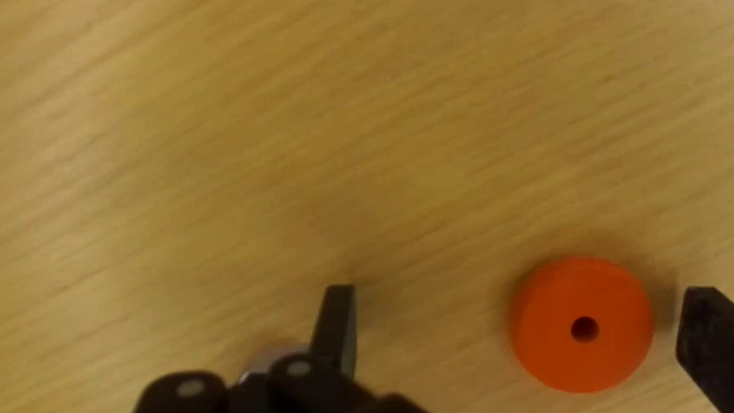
will need to grip the orange token, how wide is it Answer: Roughly 0.036 m.
What's the camera's distance to the orange token? Answer: Roughly 0.155 m.
